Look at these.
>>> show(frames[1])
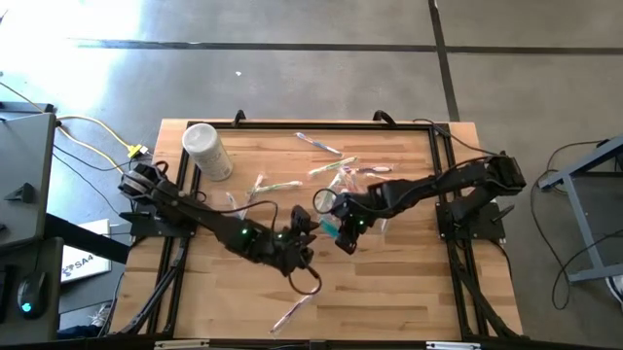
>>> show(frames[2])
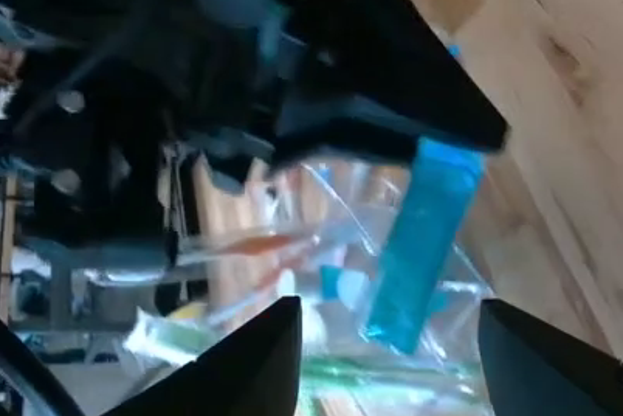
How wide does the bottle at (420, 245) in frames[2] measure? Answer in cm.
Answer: 2.0
